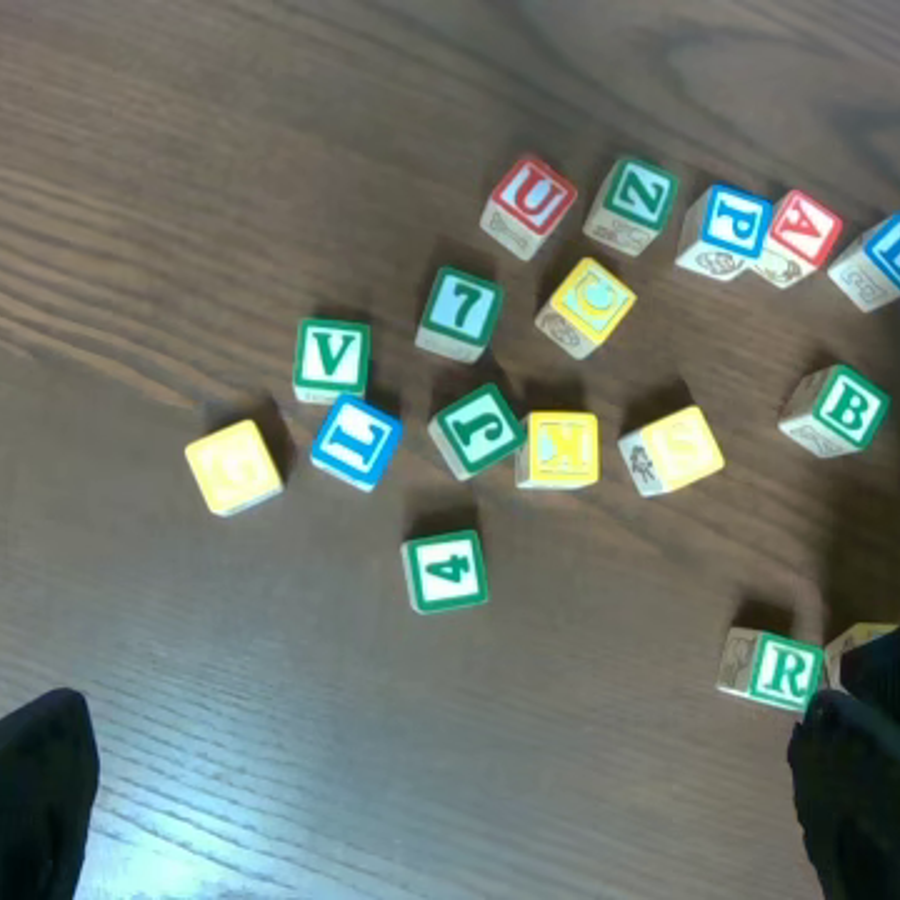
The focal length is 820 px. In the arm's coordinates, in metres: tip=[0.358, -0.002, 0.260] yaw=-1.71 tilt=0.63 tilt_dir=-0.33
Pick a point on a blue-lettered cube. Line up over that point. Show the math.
Blue-lettered cube: at (358, 438)
Going straight down, the gripper lands at: (349, 624)
Error right in the image ~ 0.000 m
Error up in the image ~ 0.077 m
Image right, in the arm's axes = (cos(yaw), sin(yaw)) = (cos(-1.71), sin(-1.71)) = (-0.139, -0.990)
Image up, in the arm's axes = (-sin(yaw), cos(yaw)) = (0.990, -0.139)
Move = error right * image right + error up * image up = 0.000 * (-0.139, -0.990) + 0.077 * (0.990, -0.139) = (0.076, -0.011) m
Goal = tip + move = (0.358, -0.002) + (0.076, -0.011) = (0.434, -0.013) m
Distance to move = sqrt(0.076**2 + (-0.011)**2) = 0.077 m
Lined up before the move (within 0.02 m)? 0.077 >= 0.02, so no
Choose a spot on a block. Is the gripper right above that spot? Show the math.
Block: at (668, 451)
Going straight down, the gripper lands at: (349, 624)
Error right in the image ~ 0.135 m
Error up in the image ~ 0.075 m
Image right, in the arm's axes = (cos(yaw), sin(yaw)) = (cos(-1.71), sin(-1.71)) = (-0.139, -0.990)
Image up, in the arm's axes = (-sin(yaw), cos(yaw)) = (0.990, -0.139)
Move = error right * image right + error up * image up = 0.135 * (-0.139, -0.990) + 0.075 * (0.990, -0.139) = (0.055, -0.144) m
Goal = tip + move = (0.358, -0.002) + (0.055, -0.144) = (0.413, -0.146) m
Distance to move = sqrt(0.055**2 + (-0.144)**2) = 0.154 m
Lined up (within 0.02 m)? 0.154 >= 0.02, so no
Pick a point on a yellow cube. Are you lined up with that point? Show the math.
Yellow cube: at (228, 458)
Going straight down, the gripper lands at: (349, 624)
Error right in the image ~ -0.052 m
Error up in the image ~ 0.067 m
Image right, in the arm's axes = (cos(yaw), sin(yaw)) = (cos(-1.71), sin(-1.71)) = (-0.139, -0.990)
Image up, in the arm's axes = (-sin(yaw), cos(yaw)) = (0.990, -0.139)
Move = error right * image right + error up * image up = -0.052 * (-0.139, -0.990) + 0.067 * (0.990, -0.139) = (0.074, 0.042) m
Goal = tip + move = (0.358, -0.002) + (0.074, 0.042) = (0.432, 0.040) m
Distance to move = sqrt(0.074**2 + 0.042**2) = 0.085 m
Lined up (within 0.02 m)? 0.085 >= 0.02, so no
